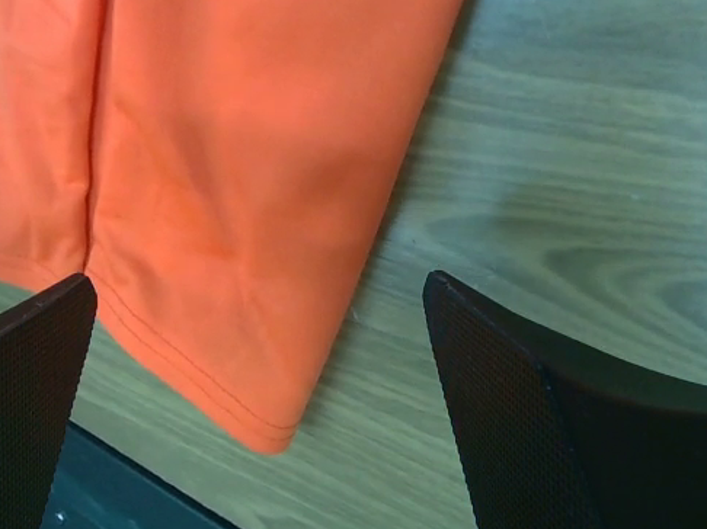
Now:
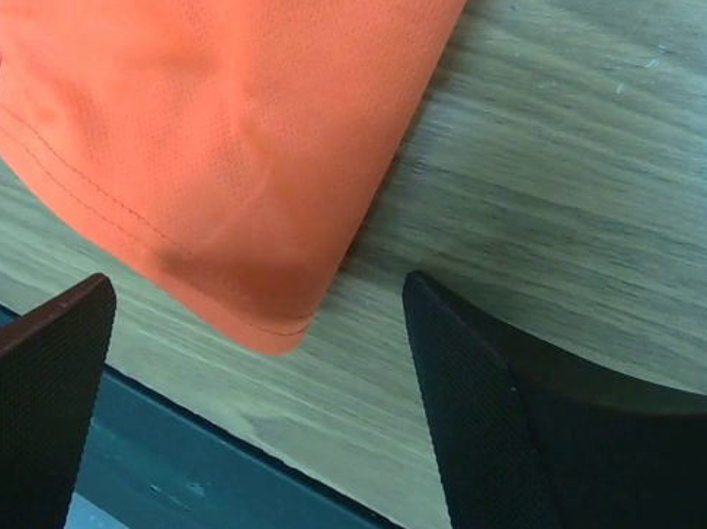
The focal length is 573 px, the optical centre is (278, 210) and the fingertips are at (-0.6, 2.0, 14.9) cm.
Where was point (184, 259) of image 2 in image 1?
[208, 383]
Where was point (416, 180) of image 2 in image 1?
[370, 339]
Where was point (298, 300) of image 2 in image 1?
[286, 410]
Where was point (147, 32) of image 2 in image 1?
[192, 233]
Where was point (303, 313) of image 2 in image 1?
[290, 421]
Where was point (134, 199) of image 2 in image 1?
[176, 340]
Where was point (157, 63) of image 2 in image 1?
[197, 252]
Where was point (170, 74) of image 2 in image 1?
[204, 259]
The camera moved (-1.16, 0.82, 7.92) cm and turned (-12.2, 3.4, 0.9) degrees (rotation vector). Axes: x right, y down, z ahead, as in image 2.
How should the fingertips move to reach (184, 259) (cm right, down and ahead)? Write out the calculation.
In image 1: (208, 383)
Lens distortion: small
With the camera's turn undone = (208, 383) rotated by (12.2, -3.4, -0.9) degrees = (178, 258)
Shift in x = 178 − 184 = -6 px, too small to triangulate
Depth by eye ≈ 15.6 cm
Right of the camera = (x − centre x) × depth / focal length = (184 − 278) × 15.6 / 573 = -2.6 cm
Down from the camera = (y − centre y) × depth / focal length = (259 − 210) × 15.6 / 573 = 1.3 cm
From the fingertips = (right, down, depth) − fingertips = (-2.6, 1.3, 15.6) − (-0.6, 2.0, 14.9) = (-2.0, -0.7, 0.7) cm
Would the fingertips close on that exact spot? maybe
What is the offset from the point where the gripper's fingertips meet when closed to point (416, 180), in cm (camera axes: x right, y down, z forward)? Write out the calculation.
In image 1: (370, 339)
Lens distortion: small
With the camera's turn undone = (370, 339) rotated by (12.2, -3.4, -0.9) degrees = (335, 213)
Shift in x = 335 − 416 = -81 px
Pixels from centre = 335 − 278 = 57 px
Depth = (focal length × move right − pixels from centre × move ahead) / shift = (573 × (-1.16) − 57 × 7.92) / (-81) = (-664.68 − 451.44) / (-81) = -1116.12 / (-81) = 13.8 cm
Right of the camera = (x − centre x) × depth / focal length = (416 − 278) × 13.8 / 573 = 3.3 cm
Down from the camera = (y − centre y) × depth / focal length = (180 − 210) × 13.8 / 573 = -0.7 cm
From the fingertips = (right, down, depth) − fingertips = (3.3, -0.7, 13.8) − (-0.6, 2.0, 14.9) = (3.9, -2.7, -1.1) cm
Would the fingertips close on that exact spot? no
